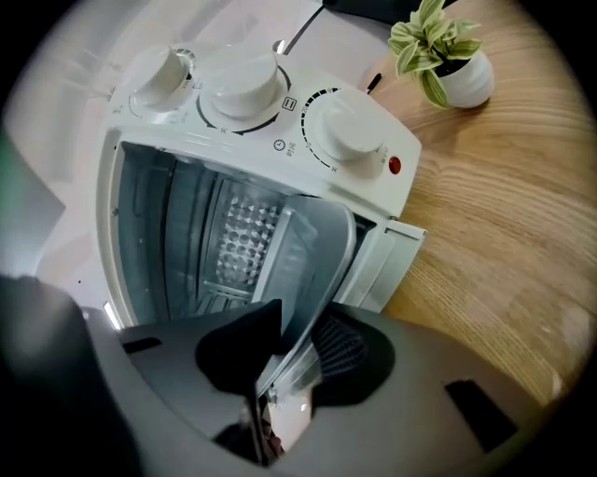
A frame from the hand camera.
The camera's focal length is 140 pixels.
Find the depth of the spot at [206, 259]. In millimetres, please. Format: JSON
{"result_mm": 326}

Looking at this photo, what's the depth of the spot at [423, 244] (millimetres)? Format: JSON
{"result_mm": 88}

Say the depth of the spot at [402, 248]. In millimetres, please. Format: JSON
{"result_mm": 81}

The spot at [216, 255] vs the spot at [388, 190]: is the first one nearer the camera? Format: JSON
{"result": false}

So how far away from us is the spot at [358, 281] in this picture (millimetres)? Format: JSON
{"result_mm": 108}

What depth would a depth sensor at the camera report for the spot at [330, 159] (millimetres)? Format: JSON
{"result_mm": 74}

how far is the spot at [330, 159] from the spot at [206, 259] in real life
In millimetres, please. Format: JSON
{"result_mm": 376}

